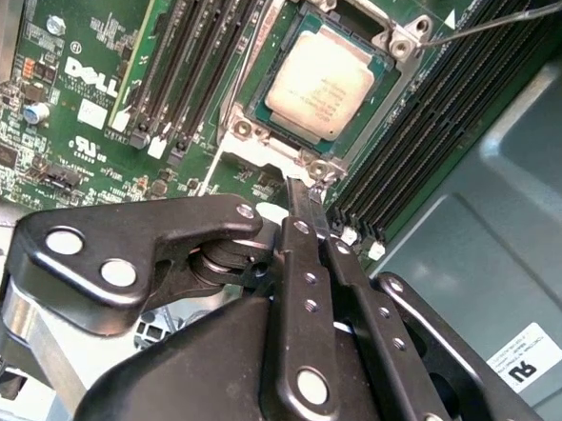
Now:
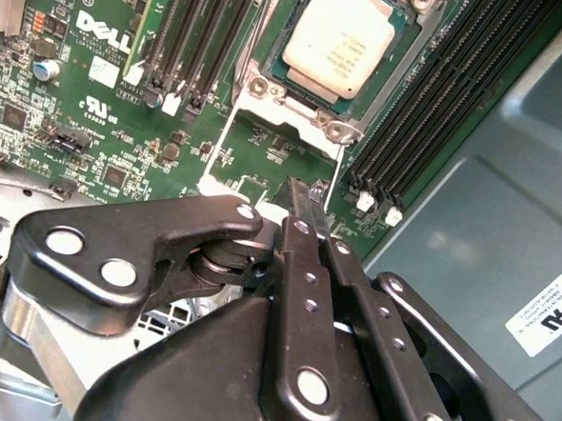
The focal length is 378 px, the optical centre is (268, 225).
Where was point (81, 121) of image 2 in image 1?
[71, 159]
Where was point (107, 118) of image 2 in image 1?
[96, 157]
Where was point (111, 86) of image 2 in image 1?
[100, 127]
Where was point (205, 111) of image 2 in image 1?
[191, 152]
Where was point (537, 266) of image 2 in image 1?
[507, 314]
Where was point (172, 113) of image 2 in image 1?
[158, 156]
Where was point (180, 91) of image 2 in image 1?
[166, 134]
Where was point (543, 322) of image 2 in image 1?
[510, 372]
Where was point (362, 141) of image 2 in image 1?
[345, 178]
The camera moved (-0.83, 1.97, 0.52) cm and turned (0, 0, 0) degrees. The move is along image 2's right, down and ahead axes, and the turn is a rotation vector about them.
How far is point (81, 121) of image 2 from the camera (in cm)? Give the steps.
Same point in image 1: (71, 159)
Lens distortion: small
Without the rotation = (71, 159) rotated by (0, 0, 0) degrees = (71, 159)
Disparity in y = 159 − 121 = 38 px
Pixels from centre = 159 − 225 = -66 px
Depth = (focal length × move down − pixels from centre × move ahead) ÷ disparity = (378 × 1.97 − (-66) × 0.52) ÷ 38 = (744.66 − (-34.32)) ÷ 38 = 778.98 ÷ 38 = 20.5 cm
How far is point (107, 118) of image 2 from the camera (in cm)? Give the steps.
Same point in image 1: (96, 157)
Lens distortion: small
Without the rotation = (96, 157) rotated by (0, 0, 0) degrees = (96, 157)
Disparity in y = 157 − 118 = 39 px
Pixels from centre = 157 − 225 = -68 px
Depth = (focal length × move down − pixels from centre × move ahead) ÷ disparity = (378 × 1.97 − (-68) × 0.52) ÷ 39 = (744.66 − (-35.36)) ÷ 39 = 780.02 ÷ 39 = 20.0 cm
